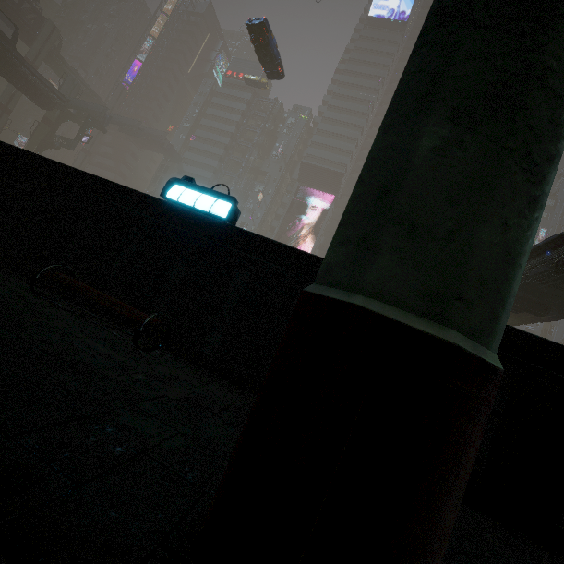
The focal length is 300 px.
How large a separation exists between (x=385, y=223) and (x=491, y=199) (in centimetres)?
39

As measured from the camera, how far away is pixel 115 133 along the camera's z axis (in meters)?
76.3

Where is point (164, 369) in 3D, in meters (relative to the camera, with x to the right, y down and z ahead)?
(-1.27, 0.95, 3.19)

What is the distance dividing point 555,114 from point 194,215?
414cm

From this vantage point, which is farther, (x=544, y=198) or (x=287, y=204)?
(x=287, y=204)

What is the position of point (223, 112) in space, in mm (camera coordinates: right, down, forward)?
(-13435, -39195, 68683)

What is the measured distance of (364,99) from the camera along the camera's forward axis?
2415 inches

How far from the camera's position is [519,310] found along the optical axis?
16978mm

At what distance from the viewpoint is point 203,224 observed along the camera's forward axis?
176 inches

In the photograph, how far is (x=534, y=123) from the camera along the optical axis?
1170 millimetres

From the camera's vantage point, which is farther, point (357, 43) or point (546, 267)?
point (357, 43)

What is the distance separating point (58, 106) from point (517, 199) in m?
59.8

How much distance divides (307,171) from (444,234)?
6432 centimetres

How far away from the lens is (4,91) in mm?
49587

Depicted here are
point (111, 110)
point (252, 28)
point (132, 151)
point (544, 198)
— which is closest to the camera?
point (544, 198)

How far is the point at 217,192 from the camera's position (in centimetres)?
455

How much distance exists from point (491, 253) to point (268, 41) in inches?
1103

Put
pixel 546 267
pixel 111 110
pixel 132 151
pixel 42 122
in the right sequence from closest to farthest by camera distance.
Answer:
pixel 546 267 → pixel 42 122 → pixel 111 110 → pixel 132 151

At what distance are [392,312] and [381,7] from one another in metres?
88.3

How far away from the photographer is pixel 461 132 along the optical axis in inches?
46.7

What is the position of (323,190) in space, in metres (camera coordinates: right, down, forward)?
(8.61, -19.02, 61.66)

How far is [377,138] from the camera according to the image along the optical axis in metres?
1.41

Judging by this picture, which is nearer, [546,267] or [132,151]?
[546,267]
